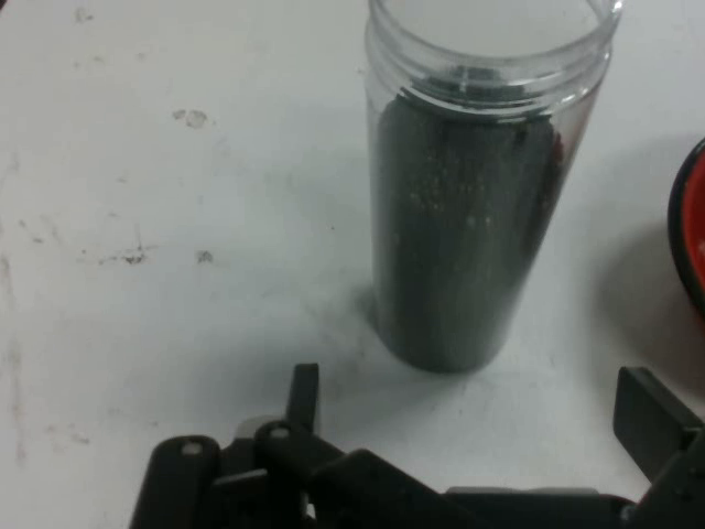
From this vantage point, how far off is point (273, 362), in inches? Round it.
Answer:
12 in
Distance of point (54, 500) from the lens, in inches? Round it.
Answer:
11 in
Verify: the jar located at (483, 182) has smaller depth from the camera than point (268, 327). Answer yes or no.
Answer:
Yes
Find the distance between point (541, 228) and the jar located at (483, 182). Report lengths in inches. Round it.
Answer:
2 in
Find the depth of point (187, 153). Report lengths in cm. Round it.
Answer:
37 cm
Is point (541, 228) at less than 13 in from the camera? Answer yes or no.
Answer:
Yes
